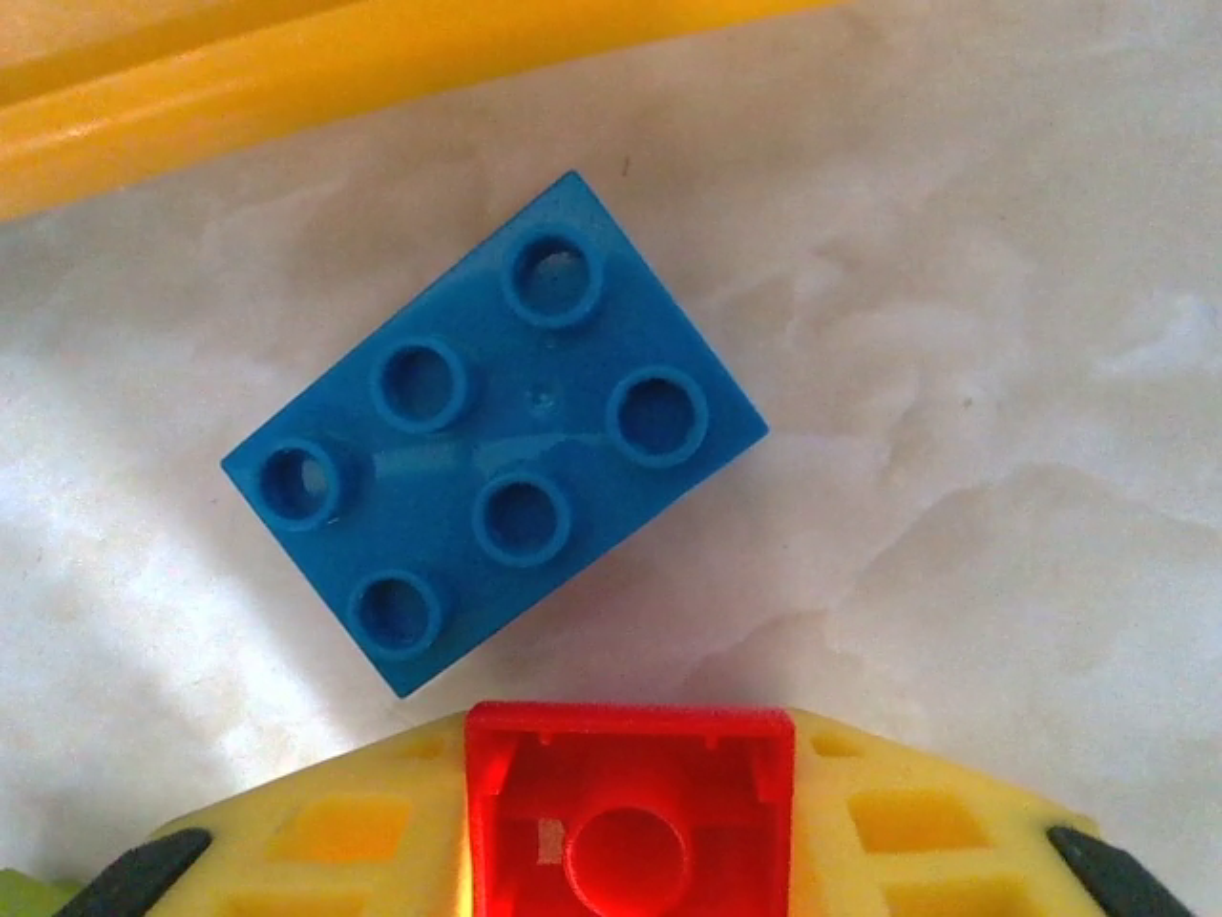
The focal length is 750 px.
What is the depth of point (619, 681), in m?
0.10
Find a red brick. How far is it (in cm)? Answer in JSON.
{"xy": [631, 812], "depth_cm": 7.4}
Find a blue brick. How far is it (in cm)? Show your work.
Pixel: (493, 430)
Edge pixels: (306, 577), (671, 300)
Size in pixels = √((671 − 306)² + (577 − 300)²) = 458 px
True size ≈ 4.6 cm
Depth = focal length × true size ÷ size in pixels = 750 × 4.6 ÷ 458 = 7.5 cm
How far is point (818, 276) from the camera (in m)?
0.09
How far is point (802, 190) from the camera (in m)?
0.09
